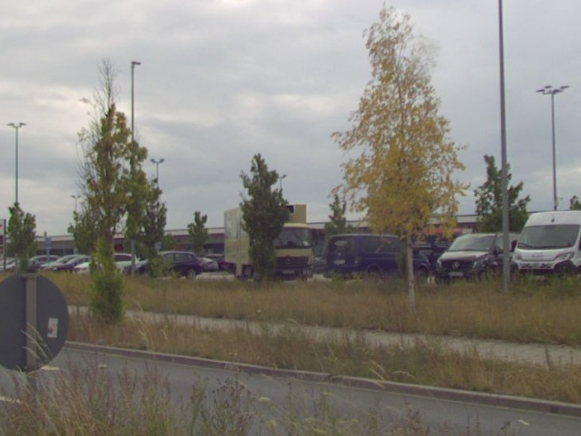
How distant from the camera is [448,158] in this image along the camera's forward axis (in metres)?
19.1

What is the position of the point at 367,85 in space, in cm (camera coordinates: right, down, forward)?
(184, -310, 1968)

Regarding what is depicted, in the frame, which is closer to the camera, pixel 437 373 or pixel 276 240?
pixel 437 373

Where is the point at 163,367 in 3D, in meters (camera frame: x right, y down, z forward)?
(-1.91, 2.17, 11.87)

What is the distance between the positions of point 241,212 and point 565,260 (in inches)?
489

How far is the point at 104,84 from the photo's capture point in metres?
16.4

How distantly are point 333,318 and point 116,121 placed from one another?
616 centimetres

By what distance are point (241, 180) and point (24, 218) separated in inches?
1058

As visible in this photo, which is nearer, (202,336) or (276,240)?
(202,336)

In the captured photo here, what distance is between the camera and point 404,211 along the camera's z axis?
18164mm

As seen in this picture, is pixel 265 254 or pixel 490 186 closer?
pixel 265 254

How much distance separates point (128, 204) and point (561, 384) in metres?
9.43

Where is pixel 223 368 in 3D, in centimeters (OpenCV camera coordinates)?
(-99, 214, 1164)

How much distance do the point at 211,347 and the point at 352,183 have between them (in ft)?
24.7

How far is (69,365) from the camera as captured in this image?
11816 millimetres

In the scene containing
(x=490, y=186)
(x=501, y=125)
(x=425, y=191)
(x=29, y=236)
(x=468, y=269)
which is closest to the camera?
(x=425, y=191)

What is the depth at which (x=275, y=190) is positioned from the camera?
102ft

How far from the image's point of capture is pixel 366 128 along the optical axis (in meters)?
19.7

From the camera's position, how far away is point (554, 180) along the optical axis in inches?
1850

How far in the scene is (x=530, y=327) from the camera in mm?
15259

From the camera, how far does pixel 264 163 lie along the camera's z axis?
31.6 meters

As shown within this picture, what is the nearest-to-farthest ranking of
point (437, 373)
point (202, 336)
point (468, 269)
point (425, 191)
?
point (437, 373) < point (202, 336) < point (425, 191) < point (468, 269)

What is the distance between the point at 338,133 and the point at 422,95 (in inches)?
86.1
